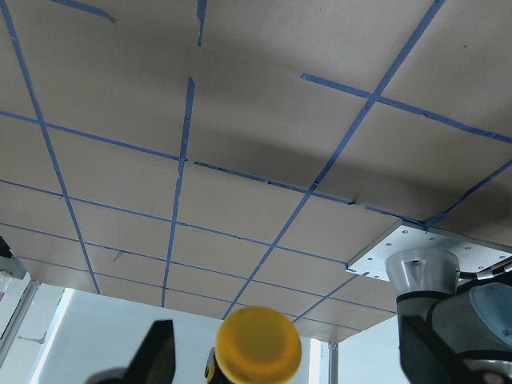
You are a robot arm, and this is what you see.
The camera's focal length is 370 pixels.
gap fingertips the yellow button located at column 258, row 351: 28mm
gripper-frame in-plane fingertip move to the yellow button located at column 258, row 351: left: 11mm / down: 20mm
